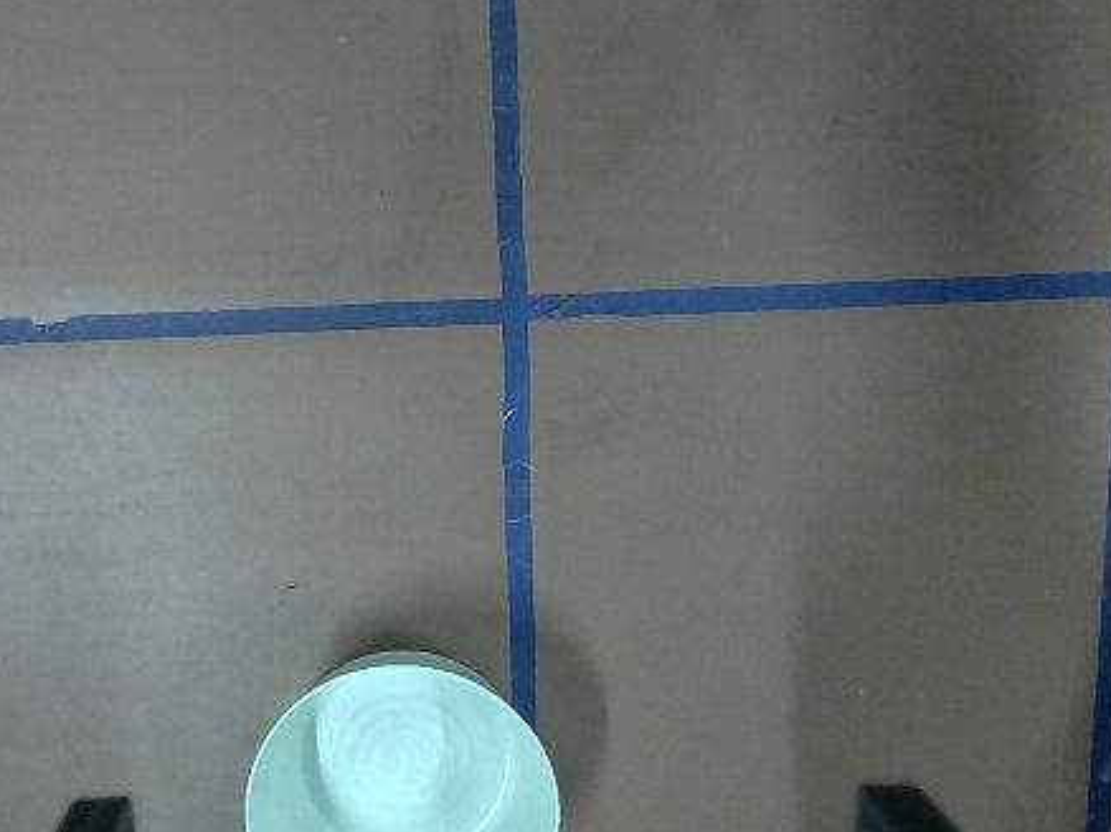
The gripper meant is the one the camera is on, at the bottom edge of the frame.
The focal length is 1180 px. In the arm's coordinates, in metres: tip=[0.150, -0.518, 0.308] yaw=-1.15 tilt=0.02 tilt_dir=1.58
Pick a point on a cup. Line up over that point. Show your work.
Cup: pixel (404, 792)
Where the gripper would land: (455, 469)
Gap right in the image ≈ -0.023 m
Gap up in the image ≈ -0.137 m
Image right, in the arm's axes = (cos(yaw), sin(yaw)) = (cos(-1.15), sin(-1.15)) = (0.408, -0.913)
Image up, in the arm's axes = (-sin(yaw), cos(yaw)) = (0.913, 0.408)
Move = gap right * image right + gap up * image up = -0.023 * (0.408, -0.913) + (-0.137) * (0.913, 0.408) = (-0.134, -0.035) m
Target = tip + move = (0.150, -0.518) + (-0.134, -0.035) = (0.016, -0.553) m
Length of the move = sqrt((-0.134)^2 + (-0.035)^2) = 0.138 m
Lined up already (within 0.02 m)? 0.138 >= 0.02, so no
